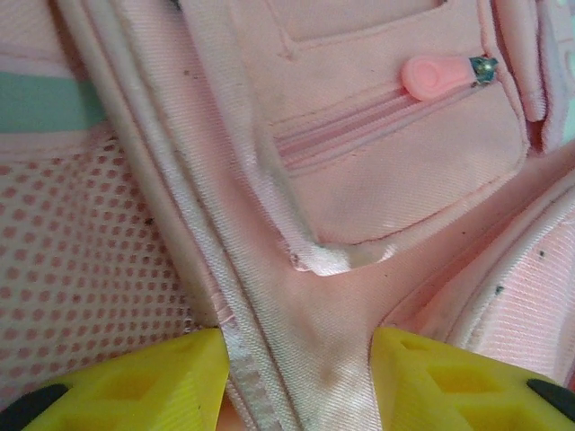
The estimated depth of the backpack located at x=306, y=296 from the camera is 9.7cm.
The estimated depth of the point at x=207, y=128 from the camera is 8.0cm.
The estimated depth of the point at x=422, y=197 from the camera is 10.5cm.
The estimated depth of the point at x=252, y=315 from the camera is 8.6cm.
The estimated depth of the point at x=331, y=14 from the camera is 10.1cm.
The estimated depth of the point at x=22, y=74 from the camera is 6.6cm.
